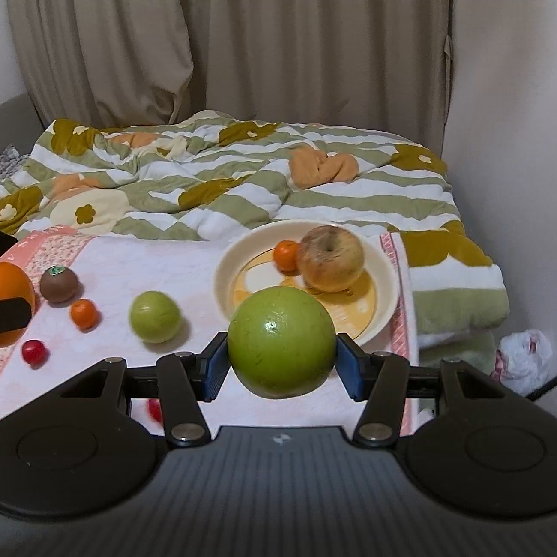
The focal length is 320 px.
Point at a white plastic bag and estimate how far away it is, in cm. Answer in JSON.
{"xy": [527, 352], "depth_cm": 53.3}
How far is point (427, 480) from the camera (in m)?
0.040
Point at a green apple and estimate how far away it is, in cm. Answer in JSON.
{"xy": [281, 335], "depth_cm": 11.5}
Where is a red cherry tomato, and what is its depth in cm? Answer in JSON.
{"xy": [34, 352], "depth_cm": 27.9}
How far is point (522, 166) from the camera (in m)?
0.631
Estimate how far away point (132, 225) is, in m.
0.781
